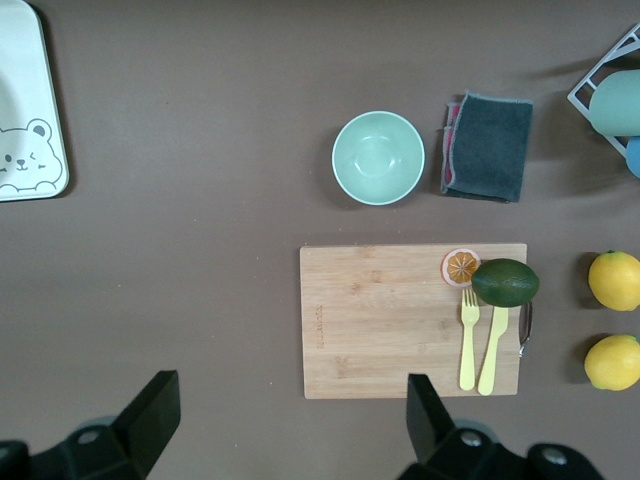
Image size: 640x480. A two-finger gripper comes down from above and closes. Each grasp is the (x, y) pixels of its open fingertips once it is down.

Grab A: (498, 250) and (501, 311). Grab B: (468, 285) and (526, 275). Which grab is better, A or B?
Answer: A

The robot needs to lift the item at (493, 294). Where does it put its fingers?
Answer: [[501, 309], [502, 251]]

